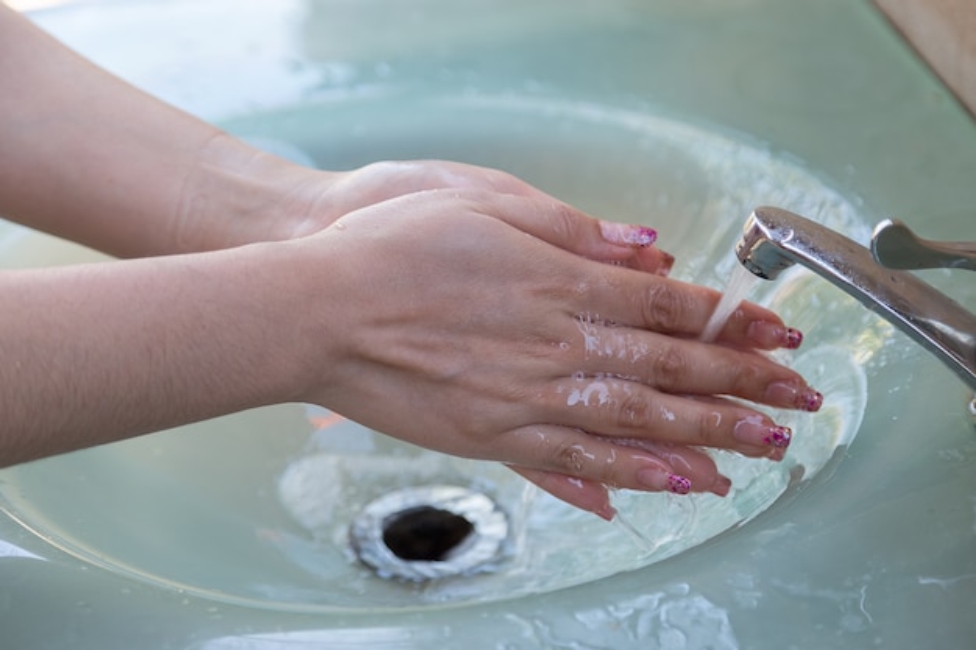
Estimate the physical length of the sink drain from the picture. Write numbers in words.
Six centimetres
